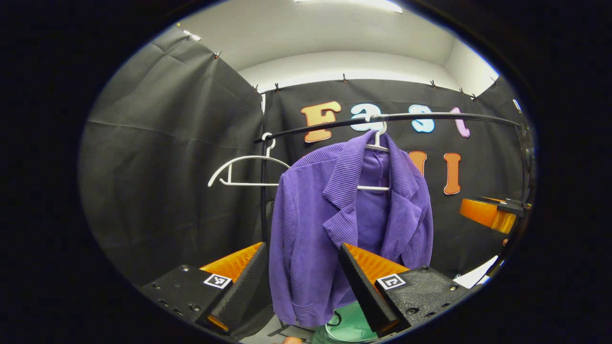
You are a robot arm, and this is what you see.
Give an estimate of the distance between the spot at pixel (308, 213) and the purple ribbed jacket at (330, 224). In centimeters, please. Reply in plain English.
The spot at pixel (308, 213) and the purple ribbed jacket at (330, 224) sit about 4.4 centimetres from each other.
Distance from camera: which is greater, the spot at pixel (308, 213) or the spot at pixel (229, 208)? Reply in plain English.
Depth comparison of the spot at pixel (308, 213) and the spot at pixel (229, 208): the farther is the spot at pixel (229, 208).
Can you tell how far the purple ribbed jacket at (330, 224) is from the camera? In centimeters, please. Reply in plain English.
The purple ribbed jacket at (330, 224) appears at a camera distance of 24.0 centimetres.
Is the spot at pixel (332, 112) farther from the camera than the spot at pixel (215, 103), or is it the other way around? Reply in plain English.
Of the spot at pixel (332, 112) and the spot at pixel (215, 103), the more distant from the viewpoint is the spot at pixel (332, 112).
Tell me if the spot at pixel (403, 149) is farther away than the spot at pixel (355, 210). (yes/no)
yes
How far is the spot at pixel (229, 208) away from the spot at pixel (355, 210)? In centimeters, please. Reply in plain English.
As the crow flies, the spot at pixel (229, 208) to the spot at pixel (355, 210) is 59.9 centimetres.
